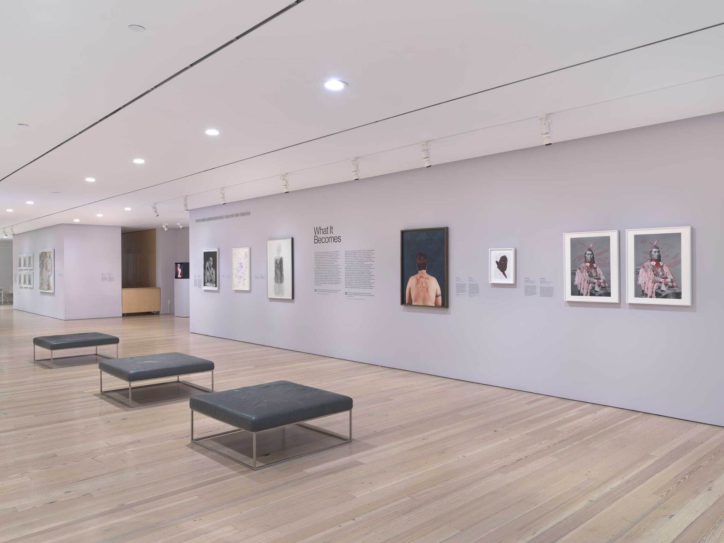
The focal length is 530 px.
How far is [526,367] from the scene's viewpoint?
7.40 meters

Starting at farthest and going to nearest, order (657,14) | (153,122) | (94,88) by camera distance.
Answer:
1. (153,122)
2. (94,88)
3. (657,14)

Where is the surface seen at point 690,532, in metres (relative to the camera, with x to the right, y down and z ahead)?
(2.16, 1.71, 3.47)

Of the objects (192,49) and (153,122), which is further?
(153,122)

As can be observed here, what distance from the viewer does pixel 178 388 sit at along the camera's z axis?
7914 millimetres

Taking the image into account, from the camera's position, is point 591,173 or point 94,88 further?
point 591,173

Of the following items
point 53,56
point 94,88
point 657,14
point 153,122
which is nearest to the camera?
point 657,14

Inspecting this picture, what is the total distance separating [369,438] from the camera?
17.7 feet

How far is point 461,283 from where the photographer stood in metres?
8.19

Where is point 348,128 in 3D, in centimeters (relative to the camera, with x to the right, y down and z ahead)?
(-17, -177, 657)

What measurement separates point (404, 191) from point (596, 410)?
15.0ft

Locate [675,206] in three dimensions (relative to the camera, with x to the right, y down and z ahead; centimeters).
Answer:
(358, -74, 604)

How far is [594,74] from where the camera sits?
15.4 ft

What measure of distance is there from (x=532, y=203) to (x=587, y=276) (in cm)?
127

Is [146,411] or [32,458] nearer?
[32,458]

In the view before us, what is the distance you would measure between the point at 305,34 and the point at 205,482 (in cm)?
361

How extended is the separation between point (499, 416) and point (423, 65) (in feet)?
13.0

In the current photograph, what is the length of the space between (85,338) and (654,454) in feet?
31.1

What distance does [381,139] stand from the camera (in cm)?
707

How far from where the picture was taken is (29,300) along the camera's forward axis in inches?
877

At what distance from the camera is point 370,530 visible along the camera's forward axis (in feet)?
11.5

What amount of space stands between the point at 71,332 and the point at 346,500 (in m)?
13.3

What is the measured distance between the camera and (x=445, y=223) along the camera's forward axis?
8.41 m
